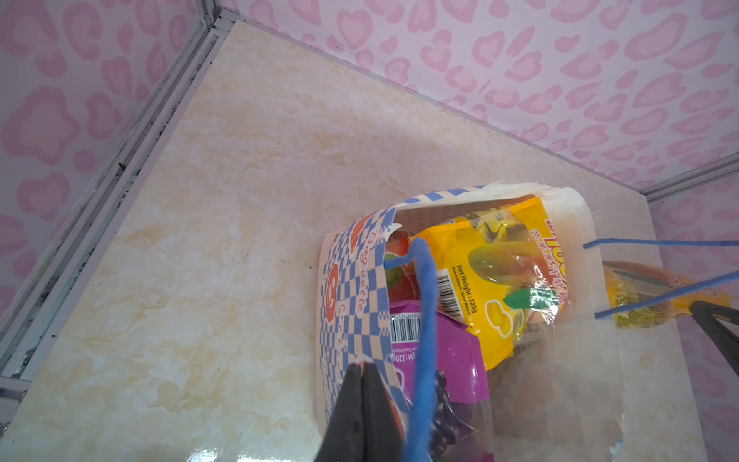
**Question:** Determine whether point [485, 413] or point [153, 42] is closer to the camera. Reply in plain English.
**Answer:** Looks like point [485, 413].

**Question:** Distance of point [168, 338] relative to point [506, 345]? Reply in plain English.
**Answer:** Straight line: 39.4 centimeters.

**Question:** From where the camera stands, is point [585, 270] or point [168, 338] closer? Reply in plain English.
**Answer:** I'd say point [585, 270].

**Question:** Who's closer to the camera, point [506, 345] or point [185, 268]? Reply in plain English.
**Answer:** point [506, 345]

